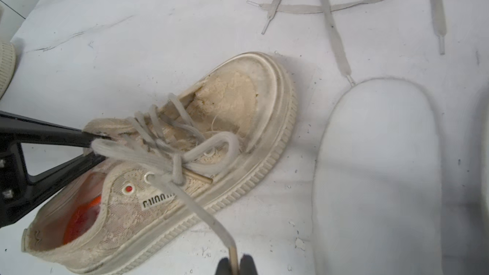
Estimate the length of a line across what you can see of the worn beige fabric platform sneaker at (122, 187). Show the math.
Physical size ≈ 23.7 cm
Opposite edges: (26, 251), (289, 77)
Size in pixels = √((289 − 26)² + (251 − 77)²) = 315 px
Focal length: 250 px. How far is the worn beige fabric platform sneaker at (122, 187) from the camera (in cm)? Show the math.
Depth = focal length × physical size ÷ size in pixels = 250 × 23.7 ÷ 315 = 18.8 cm
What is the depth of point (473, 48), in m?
0.206
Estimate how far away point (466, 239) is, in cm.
16.2
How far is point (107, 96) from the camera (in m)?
0.341
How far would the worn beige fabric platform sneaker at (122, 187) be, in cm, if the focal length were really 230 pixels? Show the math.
Depth = focal length × physical size ÷ size in pixels = 230 × 23.7 ÷ 315 = 17.3 cm
